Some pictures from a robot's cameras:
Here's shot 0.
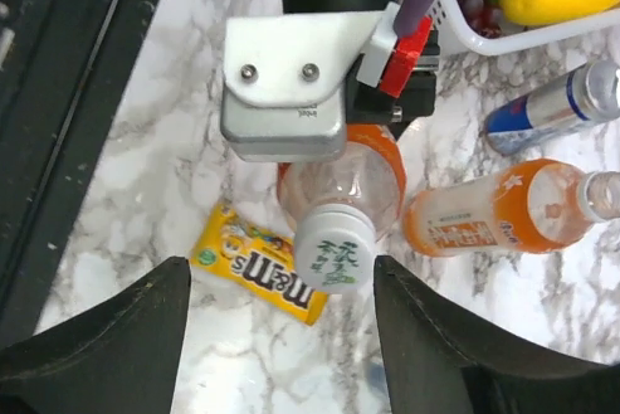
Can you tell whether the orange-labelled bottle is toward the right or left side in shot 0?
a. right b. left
a. right

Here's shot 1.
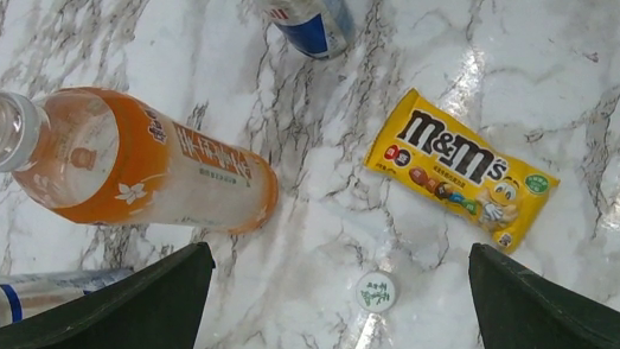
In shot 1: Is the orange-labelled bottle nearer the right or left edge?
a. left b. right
a. left

